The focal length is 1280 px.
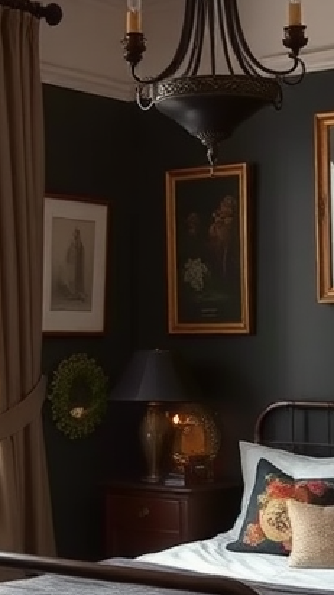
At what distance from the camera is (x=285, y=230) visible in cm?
572

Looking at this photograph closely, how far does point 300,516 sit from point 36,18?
2.39 metres

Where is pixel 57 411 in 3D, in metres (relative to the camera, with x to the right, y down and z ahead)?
(-0.49, 0.51, 5.68)

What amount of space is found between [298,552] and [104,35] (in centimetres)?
274

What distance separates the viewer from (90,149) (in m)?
6.01

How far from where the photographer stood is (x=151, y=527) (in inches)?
219

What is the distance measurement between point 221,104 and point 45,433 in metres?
2.87

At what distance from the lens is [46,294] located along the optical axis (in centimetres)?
572

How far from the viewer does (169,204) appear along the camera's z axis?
611 centimetres

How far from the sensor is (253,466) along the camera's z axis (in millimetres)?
5198

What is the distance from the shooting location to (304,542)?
4.52 m

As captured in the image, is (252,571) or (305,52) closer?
(252,571)

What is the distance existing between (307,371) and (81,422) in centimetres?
105

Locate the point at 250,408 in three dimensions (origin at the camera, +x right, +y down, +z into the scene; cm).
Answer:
(38, 51, 580)

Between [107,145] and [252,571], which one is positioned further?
[107,145]

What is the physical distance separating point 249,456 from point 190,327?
94cm

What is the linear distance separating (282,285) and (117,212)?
94 centimetres

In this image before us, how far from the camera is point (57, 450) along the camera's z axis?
18.8 feet

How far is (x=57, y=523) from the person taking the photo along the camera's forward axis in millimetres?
5733

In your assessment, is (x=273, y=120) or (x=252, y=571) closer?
(x=252, y=571)

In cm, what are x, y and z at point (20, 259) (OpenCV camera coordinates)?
(-60, -15, 530)
